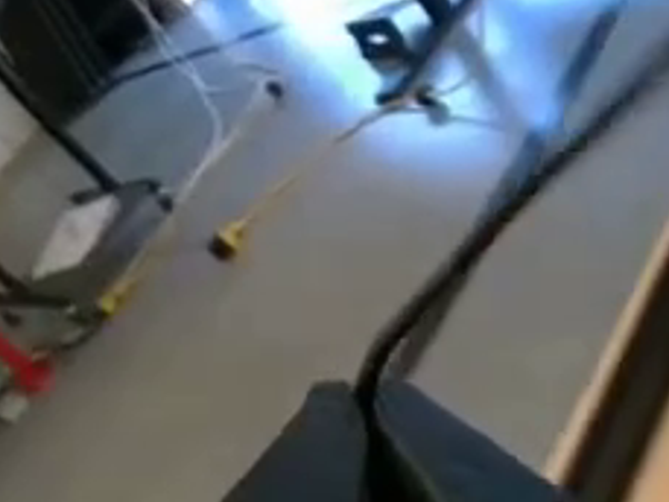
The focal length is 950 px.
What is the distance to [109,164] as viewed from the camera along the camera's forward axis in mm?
3892

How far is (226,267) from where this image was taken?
267.0 centimetres

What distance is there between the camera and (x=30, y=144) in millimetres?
4062

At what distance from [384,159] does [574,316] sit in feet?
3.213

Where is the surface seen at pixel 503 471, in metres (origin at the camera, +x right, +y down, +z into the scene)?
(0.014, 0.018, 0.078)

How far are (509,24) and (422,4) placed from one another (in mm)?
351

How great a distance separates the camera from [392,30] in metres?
3.004

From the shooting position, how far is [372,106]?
287.3 centimetres

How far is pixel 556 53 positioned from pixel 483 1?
573mm

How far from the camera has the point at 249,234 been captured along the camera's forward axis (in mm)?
2734

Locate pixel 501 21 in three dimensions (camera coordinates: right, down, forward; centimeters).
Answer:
(47.1, -65.8, 276.2)

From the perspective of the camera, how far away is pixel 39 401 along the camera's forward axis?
9.127 feet

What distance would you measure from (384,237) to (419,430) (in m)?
2.207

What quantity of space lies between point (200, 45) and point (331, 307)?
97.87 inches

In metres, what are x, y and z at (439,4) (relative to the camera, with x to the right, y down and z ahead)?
(0.313, -0.751, 2.918)

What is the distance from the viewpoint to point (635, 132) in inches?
79.35

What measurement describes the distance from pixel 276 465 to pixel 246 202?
283.7 cm

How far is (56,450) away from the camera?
2.491 metres
